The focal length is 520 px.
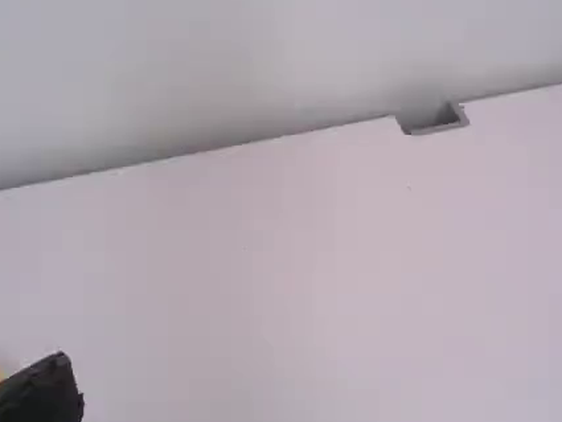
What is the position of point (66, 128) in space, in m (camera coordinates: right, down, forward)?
(-0.179, -0.069, 0.448)

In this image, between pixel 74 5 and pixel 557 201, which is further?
pixel 557 201

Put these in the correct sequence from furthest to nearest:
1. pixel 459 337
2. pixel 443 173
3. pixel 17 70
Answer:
pixel 443 173
pixel 17 70
pixel 459 337

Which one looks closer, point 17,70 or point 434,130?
point 17,70

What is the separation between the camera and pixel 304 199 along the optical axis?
0.431 metres

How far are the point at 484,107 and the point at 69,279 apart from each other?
0.396m

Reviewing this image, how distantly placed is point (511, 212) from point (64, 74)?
371mm

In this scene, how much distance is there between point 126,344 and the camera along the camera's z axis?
36.2cm

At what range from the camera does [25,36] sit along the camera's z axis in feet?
1.239

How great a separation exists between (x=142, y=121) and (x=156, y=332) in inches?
7.47

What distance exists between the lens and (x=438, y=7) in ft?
1.400

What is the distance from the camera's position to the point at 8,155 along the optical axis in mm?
457

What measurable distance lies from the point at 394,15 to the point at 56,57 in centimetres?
27.0

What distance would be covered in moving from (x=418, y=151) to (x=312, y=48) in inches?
5.15

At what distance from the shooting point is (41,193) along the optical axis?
448mm

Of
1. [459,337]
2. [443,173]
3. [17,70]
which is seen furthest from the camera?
[443,173]

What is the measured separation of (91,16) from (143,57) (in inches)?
1.91

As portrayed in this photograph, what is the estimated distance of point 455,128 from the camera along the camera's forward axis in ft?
1.545

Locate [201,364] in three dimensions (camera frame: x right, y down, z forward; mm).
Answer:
(-52, 101, 350)

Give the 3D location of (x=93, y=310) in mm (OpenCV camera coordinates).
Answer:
(-131, 70, 379)

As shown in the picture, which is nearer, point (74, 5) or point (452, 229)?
point (74, 5)

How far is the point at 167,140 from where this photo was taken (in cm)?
48.2

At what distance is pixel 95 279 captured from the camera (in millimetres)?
394
